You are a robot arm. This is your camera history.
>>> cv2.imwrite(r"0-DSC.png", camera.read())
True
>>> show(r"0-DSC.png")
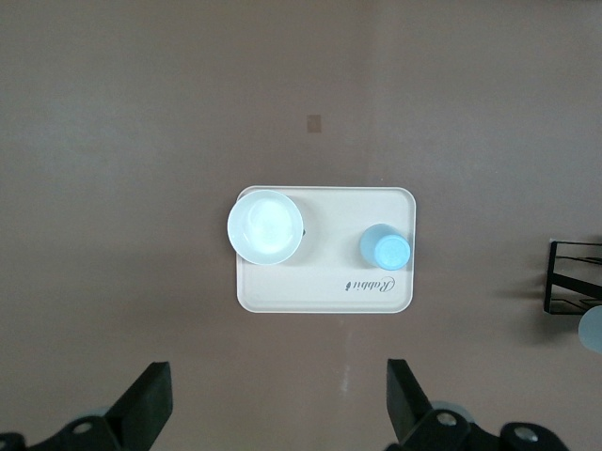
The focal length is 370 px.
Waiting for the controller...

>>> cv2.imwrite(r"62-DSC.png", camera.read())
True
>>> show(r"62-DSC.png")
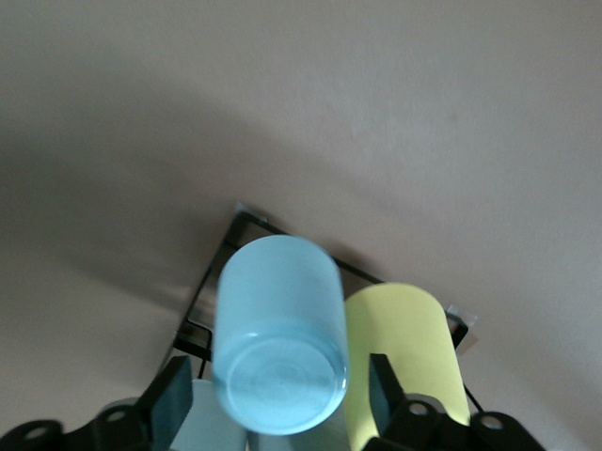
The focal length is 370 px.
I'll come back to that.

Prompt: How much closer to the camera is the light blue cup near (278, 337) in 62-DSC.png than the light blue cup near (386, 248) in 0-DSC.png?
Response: 0.393 m

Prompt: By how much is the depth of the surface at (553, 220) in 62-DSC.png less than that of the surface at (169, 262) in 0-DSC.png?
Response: 0.322 m

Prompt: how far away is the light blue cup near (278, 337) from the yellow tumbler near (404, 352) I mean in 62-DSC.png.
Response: 0.072 m

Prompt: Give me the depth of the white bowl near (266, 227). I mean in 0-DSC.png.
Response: 0.613 m

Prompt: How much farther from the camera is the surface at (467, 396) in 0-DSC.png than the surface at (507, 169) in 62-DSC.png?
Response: 0.368 m

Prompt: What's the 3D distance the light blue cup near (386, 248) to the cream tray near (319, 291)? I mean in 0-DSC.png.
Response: 0.157 m

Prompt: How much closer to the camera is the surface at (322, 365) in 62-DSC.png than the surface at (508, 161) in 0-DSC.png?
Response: 0.467 m

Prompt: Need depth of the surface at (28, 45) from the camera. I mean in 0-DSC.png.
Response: 0.598 m

